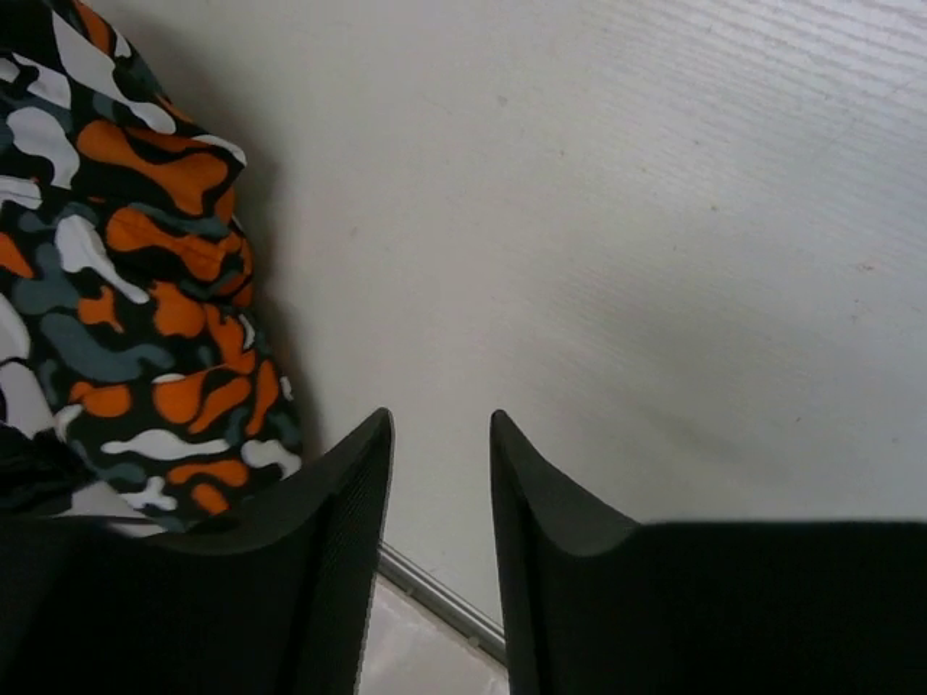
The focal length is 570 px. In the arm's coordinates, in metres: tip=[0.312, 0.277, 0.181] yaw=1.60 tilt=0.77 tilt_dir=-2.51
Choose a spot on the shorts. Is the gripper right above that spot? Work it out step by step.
Shorts: at (131, 288)
Where the gripper would land: (609, 314)
Offset right in the image ≈ -0.225 m
Offset up in the image ≈ 0.010 m
Image right, in the arm's axes = (cos(yaw), sin(yaw)) = (cos(1.60), sin(1.60)) = (-0.029, 1.000)
Image up, in the arm's axes = (-sin(yaw), cos(yaw)) = (-1.000, -0.029)
Move = offset right * image right + offset up * image up = -0.225 * (-0.029, 1.000) + 0.010 * (-1.000, -0.029) = (-0.003, -0.225) m
Target = tip + move = (0.312, 0.277) + (-0.003, -0.225) = (0.309, 0.052) m
Distance to move = sqrt((-0.003)^2 + (-0.225)^2) = 0.225 m
Lined up (within 0.02 m)? 0.225 >= 0.02, so no
